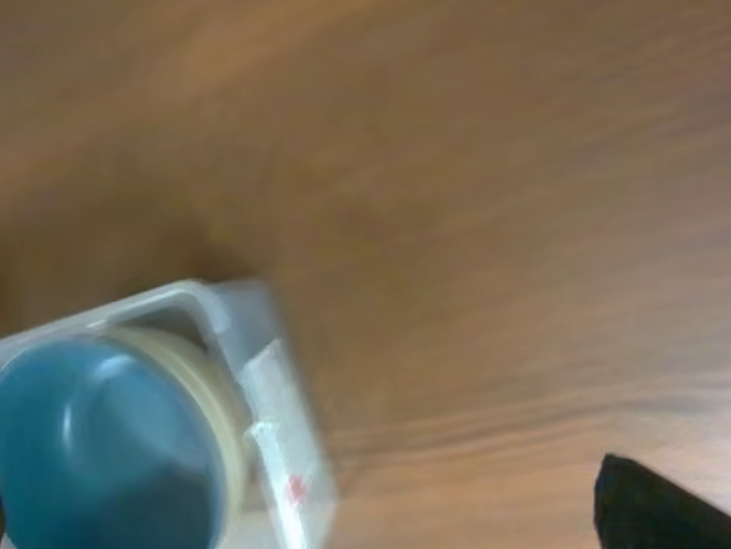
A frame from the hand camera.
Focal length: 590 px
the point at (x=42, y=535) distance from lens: 33.8 cm
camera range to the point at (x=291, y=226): 36.7 cm
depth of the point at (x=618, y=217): 33.1 cm
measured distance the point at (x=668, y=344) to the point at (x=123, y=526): 34.4 cm
